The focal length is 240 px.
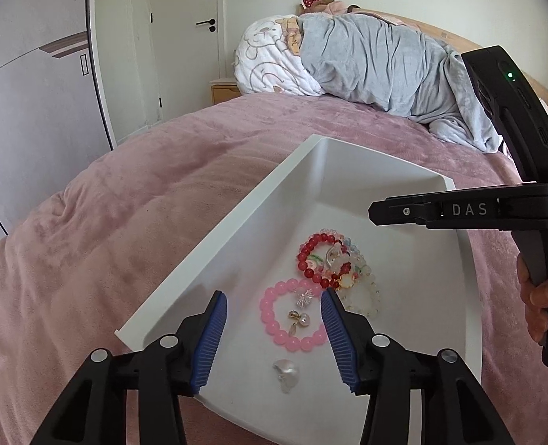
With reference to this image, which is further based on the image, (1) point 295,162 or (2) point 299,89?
(2) point 299,89

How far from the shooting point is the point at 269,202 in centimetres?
19.0

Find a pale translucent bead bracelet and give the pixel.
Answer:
(362, 298)

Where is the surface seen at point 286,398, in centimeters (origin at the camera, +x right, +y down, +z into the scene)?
(1.1, 13.8, 15.6)

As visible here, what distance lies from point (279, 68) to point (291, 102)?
0.183 m

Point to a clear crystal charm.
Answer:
(303,298)

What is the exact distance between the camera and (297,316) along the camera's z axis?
209 millimetres

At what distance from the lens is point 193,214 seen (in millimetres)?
291

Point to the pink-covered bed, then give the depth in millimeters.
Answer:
[130, 199], 302 millimeters

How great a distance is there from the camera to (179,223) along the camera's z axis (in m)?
0.278

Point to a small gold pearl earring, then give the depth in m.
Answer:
(297, 320), 0.208 m

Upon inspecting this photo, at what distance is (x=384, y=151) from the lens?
1.710ft

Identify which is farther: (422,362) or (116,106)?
(116,106)

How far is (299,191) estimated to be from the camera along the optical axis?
25.6 centimetres

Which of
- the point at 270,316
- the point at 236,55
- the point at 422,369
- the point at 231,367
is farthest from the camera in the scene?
the point at 236,55

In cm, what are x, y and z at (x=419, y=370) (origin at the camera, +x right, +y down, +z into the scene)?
(5.0, 5.0, 6.1)

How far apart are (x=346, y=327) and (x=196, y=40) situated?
2211mm

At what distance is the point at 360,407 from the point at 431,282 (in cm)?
12.8

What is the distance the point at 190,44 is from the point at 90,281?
7.019 feet

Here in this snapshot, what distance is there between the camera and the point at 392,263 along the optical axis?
0.856 ft

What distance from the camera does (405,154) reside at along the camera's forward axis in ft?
1.699

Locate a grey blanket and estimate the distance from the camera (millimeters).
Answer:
(388,68), 704 millimeters
